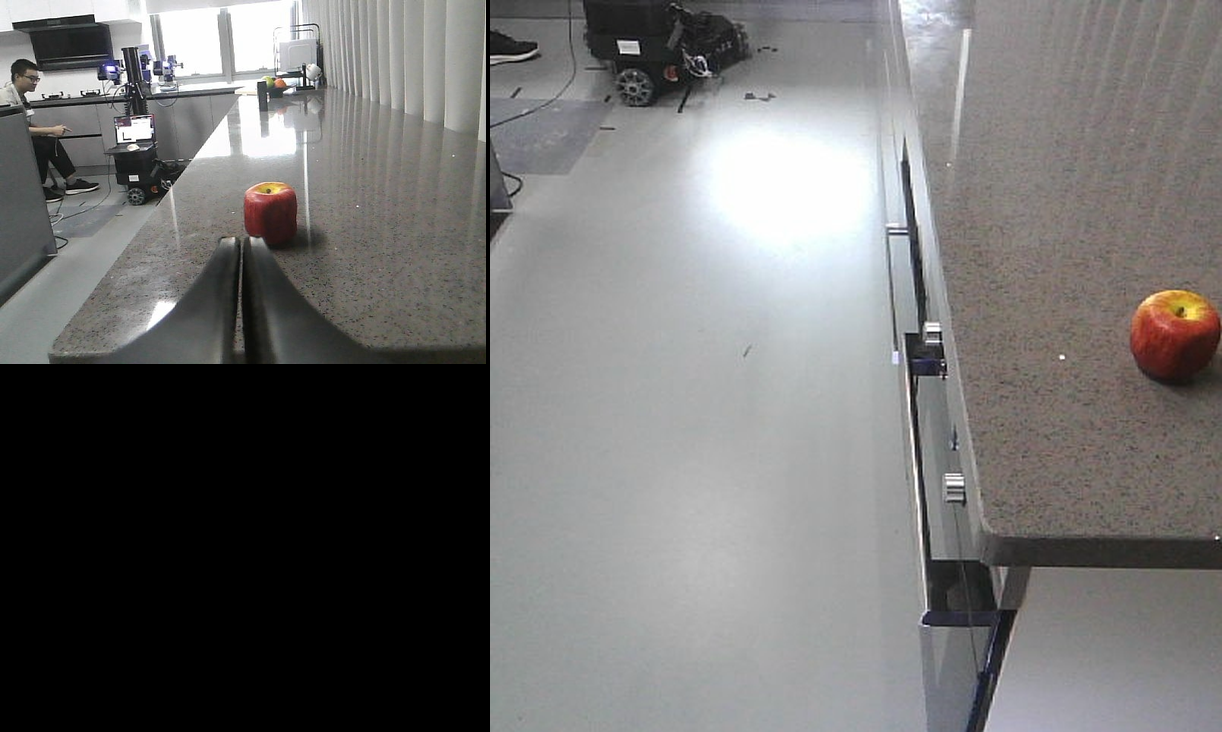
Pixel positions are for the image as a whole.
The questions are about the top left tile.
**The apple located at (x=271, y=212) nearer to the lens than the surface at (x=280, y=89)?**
Yes

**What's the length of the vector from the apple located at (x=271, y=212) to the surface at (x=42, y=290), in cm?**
201.9cm

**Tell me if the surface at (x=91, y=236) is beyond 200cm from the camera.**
Yes

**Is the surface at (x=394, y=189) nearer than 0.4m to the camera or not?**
No

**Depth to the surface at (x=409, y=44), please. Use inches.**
47.0in

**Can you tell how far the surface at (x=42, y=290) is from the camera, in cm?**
200.6cm

